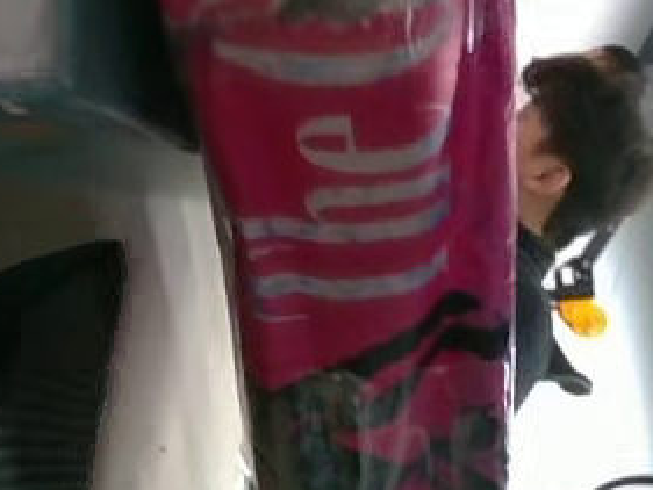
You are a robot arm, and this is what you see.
Report the depth value at pixel x=363, y=275.
A: 4.1 centimeters
B: 7.4 centimeters
C: 2.3 centimeters
B
Could you estimate how far pixel x=268, y=173 is from the camera?
A: 7.0 centimeters
B: 12.2 centimeters
A
If I'm looking through this camera, how far away is pixel x=424, y=398?
A: 8.4 centimeters
B: 5.0 centimeters
C: 14.0 centimeters
A
Please report the distance between the lens and pixel x=470, y=212.
A: 7.6 centimeters
B: 34.3 centimeters
C: 16.1 centimeters
D: 3.5 centimeters
A
So how far away from us is pixel x=254, y=175 in this picture?
A: 7.1 centimeters
B: 4.3 centimeters
A
What depth would a depth sensor at the camera report for pixel x=428, y=40?
A: 13.2 centimeters
B: 18.5 centimeters
C: 6.7 centimeters
D: 9.4 centimeters
C
Along the viewing direction, how far away is pixel x=426, y=228?
A: 7.3 centimeters
B: 11.4 centimeters
A
